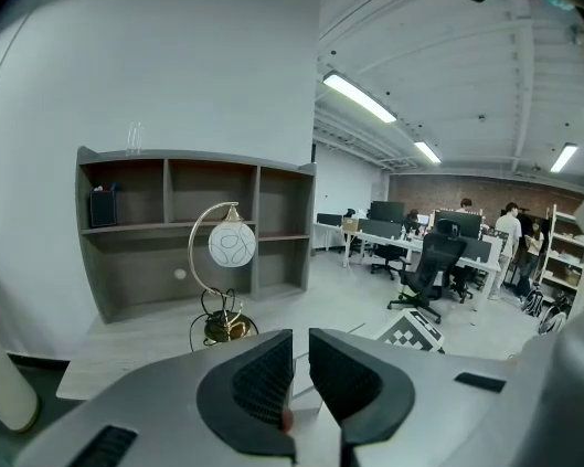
Query: Relative to the camera, is pixel (333, 275) farther off than pixel (150, 235)? (Y/N)
Result: Y
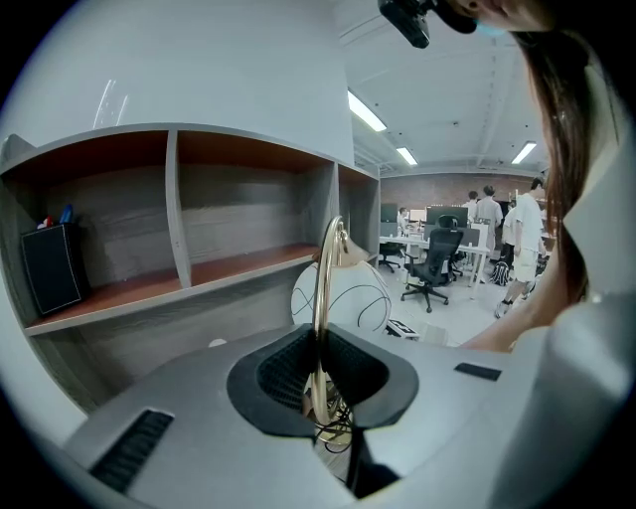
Query: Relative to the camera, is pixel (382, 220) farther off than pixel (449, 264)? (Y/N)
Result: Y
